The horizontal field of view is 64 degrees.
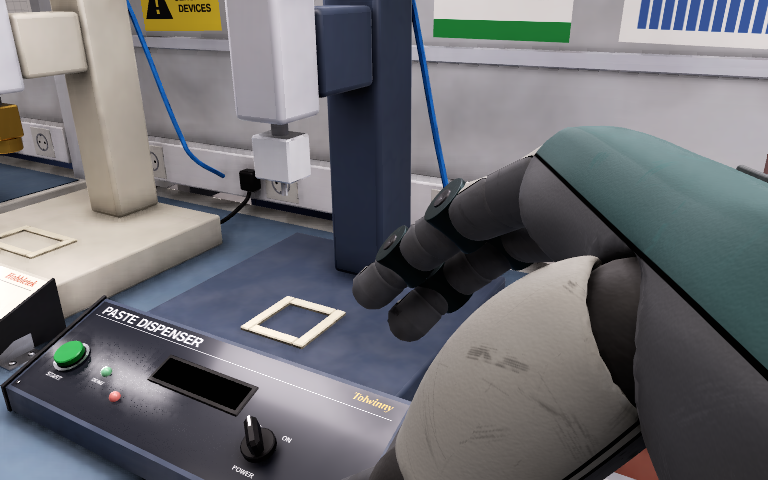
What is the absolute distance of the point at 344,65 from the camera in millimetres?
600

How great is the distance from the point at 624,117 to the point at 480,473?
2.531 feet

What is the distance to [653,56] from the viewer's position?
2.405ft

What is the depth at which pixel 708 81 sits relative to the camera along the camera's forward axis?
719 mm

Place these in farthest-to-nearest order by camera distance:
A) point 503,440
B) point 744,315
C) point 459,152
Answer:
point 459,152 > point 503,440 > point 744,315

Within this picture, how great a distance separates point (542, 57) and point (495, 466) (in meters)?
0.783

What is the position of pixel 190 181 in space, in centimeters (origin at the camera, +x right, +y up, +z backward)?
(-36.8, 11.1, -117.4)

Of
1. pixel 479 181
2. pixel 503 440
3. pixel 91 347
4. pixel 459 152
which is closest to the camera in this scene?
pixel 503 440

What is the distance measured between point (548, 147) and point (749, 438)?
0.261 feet

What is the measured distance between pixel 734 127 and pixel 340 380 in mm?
548

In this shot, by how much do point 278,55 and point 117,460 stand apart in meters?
0.369

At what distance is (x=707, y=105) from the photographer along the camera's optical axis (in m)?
0.727

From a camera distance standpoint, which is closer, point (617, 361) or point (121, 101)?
point (617, 361)

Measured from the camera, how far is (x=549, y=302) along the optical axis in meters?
0.085

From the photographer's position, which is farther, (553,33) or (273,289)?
(553,33)

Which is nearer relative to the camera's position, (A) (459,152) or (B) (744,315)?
(B) (744,315)

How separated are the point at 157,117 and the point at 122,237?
400 mm

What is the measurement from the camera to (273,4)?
0.503 meters

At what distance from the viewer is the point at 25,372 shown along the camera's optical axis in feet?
1.963

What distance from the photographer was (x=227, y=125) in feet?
3.672

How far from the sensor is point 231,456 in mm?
484

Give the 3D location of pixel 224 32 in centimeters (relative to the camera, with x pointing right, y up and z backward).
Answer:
(-27.2, 35.4, -105.1)

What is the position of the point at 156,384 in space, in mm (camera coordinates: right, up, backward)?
(-205, -130, -557)
